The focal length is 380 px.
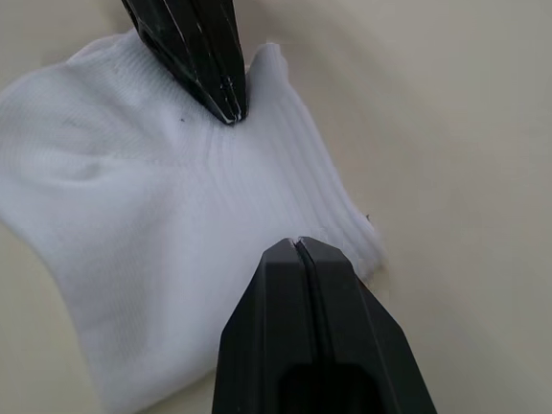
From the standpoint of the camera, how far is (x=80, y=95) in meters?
0.123

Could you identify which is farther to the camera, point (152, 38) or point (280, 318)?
point (152, 38)

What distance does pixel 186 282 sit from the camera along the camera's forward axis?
0.094 metres

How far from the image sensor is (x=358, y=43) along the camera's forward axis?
7.31 inches

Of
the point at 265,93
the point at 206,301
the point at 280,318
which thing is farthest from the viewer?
the point at 265,93

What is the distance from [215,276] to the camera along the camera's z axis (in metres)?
0.096

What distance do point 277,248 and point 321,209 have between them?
30mm

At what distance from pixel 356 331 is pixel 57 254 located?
2.87 inches

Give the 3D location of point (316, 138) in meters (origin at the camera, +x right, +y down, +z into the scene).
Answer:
(0.012, -0.021, 0.117)

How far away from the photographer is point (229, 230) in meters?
0.104

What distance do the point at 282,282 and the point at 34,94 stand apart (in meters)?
0.107

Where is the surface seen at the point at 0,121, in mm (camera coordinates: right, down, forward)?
(-85, -26, 113)

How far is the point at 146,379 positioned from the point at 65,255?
3.6cm

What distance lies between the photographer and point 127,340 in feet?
0.282

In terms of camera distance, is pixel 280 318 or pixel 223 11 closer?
pixel 280 318

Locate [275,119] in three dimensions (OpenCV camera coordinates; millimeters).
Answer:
(0, -28, 123)

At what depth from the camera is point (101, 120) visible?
0.120 m

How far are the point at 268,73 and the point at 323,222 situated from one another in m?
0.059

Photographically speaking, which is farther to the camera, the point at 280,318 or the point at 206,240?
the point at 206,240

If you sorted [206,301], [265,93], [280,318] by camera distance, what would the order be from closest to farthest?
[280,318] < [206,301] < [265,93]

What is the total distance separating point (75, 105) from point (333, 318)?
108mm

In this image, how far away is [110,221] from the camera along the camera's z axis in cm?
9.8

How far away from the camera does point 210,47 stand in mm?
121
